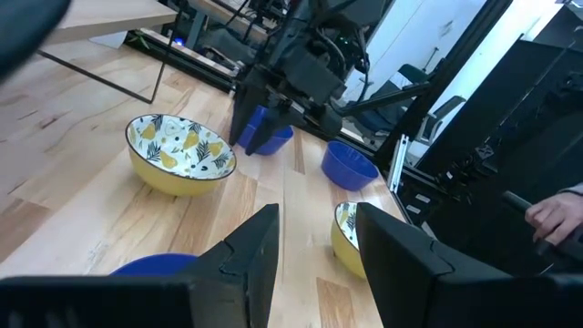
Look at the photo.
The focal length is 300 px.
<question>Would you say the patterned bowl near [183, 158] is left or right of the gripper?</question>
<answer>left</answer>
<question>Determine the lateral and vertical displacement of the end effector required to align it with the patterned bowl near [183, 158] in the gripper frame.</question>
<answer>151 mm to the left / 62 mm down</answer>
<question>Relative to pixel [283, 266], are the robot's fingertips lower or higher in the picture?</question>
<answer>higher</answer>
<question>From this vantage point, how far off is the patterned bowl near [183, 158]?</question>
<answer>375 mm</answer>
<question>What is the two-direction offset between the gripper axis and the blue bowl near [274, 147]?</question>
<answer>45 mm to the left / 88 mm down</answer>
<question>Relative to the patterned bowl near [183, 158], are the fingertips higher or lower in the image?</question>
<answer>lower</answer>
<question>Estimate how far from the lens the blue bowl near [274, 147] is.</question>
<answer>518 mm</answer>
